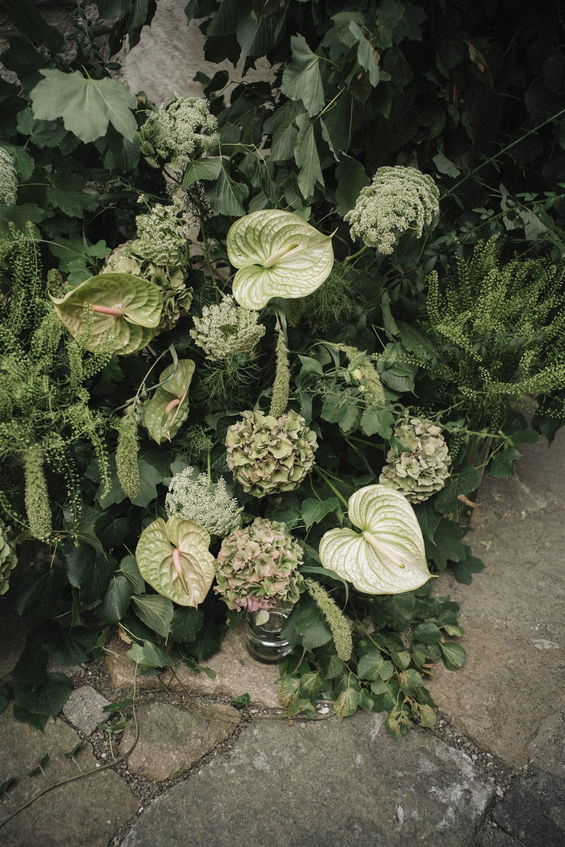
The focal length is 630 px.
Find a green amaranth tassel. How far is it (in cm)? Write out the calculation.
Position in the image: (37, 494)
Opposite edges: (32, 444), (42, 540)
Apparent size = sqrt((42 - 32)**2 + (540 - 444)**2) = 97 px
True size ~ 12.1 cm
Distance = focal length * true size / apparent size = 630 * 12.1 / 97 = 78.6 cm
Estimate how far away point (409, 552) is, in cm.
86.7
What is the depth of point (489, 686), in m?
0.99
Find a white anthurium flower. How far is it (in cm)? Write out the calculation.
Position in the image: (378, 544)
Opposite edges: (362, 488), (390, 593)
Apparent size = sqrt((390 - 362)**2 + (593 - 488)**2) = 109 px
True size ~ 15.2 cm
Distance = focal length * true size / apparent size = 630 * 15.2 / 109 = 87.9 cm
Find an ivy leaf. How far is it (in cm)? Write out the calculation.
Position in the image: (85, 104)
Opposite edges: (32, 90), (135, 118)
Apparent size = sqrt((135 - 32)**2 + (118 - 90)**2) = 107 px
True size ~ 13.5 cm
Distance = focal length * true size / apparent size = 630 * 13.5 / 107 = 79.5 cm
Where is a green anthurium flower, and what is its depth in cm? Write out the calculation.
Position in the image: (112, 312)
Opposite edges: (56, 312), (162, 310)
Apparent size = sqrt((162 - 56)**2 + (312 - 310)**2) = 106 px
True size ~ 14.2 cm
Distance = focal length * true size / apparent size = 630 * 14.2 / 106 = 84.4 cm
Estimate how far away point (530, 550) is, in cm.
122.4
